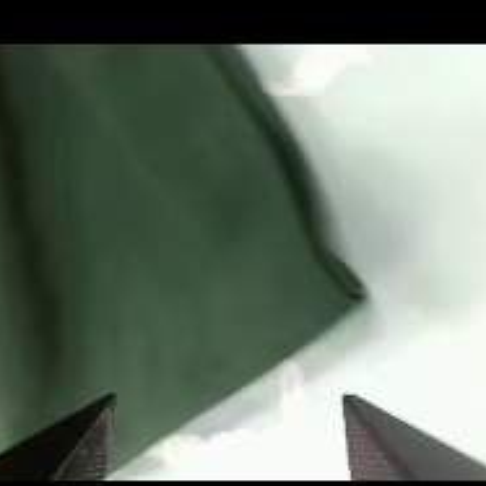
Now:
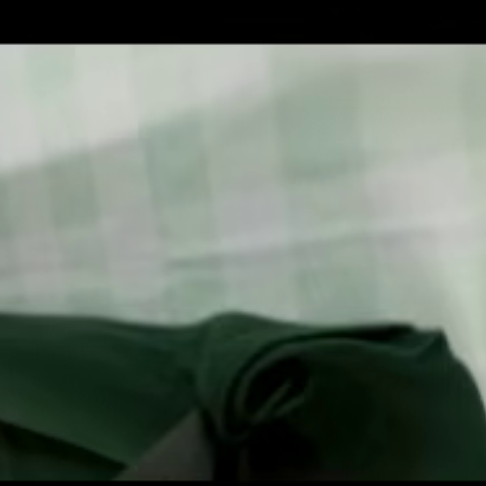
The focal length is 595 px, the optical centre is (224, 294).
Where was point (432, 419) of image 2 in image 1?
out of view
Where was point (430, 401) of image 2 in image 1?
out of view
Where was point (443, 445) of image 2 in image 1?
out of view
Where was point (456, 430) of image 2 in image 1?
out of view
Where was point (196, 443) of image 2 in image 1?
on the gripper
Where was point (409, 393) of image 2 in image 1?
out of view
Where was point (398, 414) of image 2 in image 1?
out of view
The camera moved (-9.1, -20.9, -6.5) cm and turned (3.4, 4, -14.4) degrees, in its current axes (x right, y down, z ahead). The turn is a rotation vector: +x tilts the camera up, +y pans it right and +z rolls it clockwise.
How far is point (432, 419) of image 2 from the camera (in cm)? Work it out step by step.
Same point in image 1: out of view, so can't triangulate
Depth by eye ≈ 24.0 cm
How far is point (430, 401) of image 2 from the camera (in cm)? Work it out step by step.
Same point in image 1: out of view, so can't triangulate
Depth by eye ≈ 23.9 cm
